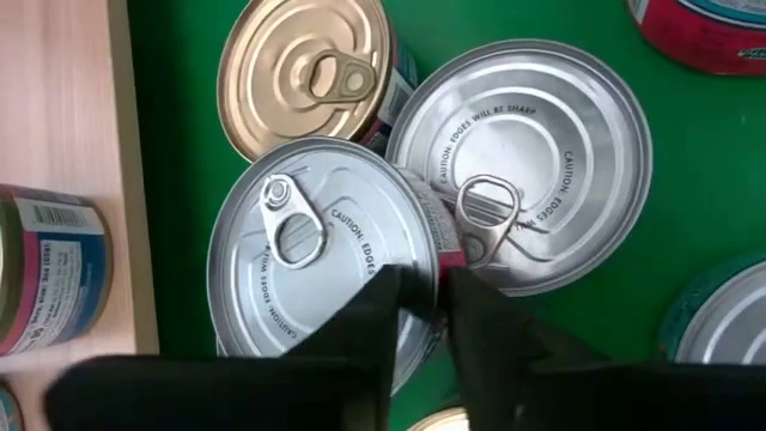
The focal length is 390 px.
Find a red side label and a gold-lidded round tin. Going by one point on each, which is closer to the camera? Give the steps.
Red side label: at (451, 260), depth: about 10.7 cm
Gold-lidded round tin: at (305, 72), depth: about 15.8 cm
Depths: 10.7 < 15.8
Answer: red side label
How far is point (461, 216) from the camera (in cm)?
13.5
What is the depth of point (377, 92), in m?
0.142
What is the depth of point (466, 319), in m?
0.078
